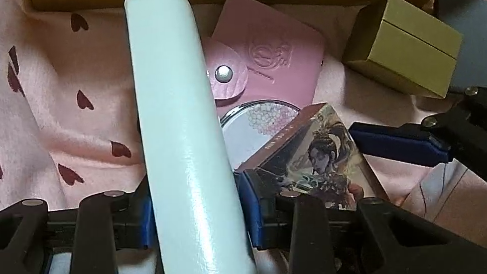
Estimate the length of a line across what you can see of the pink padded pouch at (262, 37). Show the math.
True size ≈ 6.1 cm
Edge pixels: (260, 2), (268, 99)
Size in the image = √((268 - 260)² + (99 - 2)²) = 97 px
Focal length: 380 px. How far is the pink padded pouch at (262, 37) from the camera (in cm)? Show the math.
Depth = focal length × true size / size in the image = 380 × 6.1 / 97 = 23.9 cm
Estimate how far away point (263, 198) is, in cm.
11.3
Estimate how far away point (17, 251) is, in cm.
6.6
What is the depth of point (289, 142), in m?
0.176
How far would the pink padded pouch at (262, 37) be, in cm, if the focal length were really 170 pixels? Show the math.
Depth = focal length × true size / size in the image = 170 × 6.1 / 97 = 10.7 cm
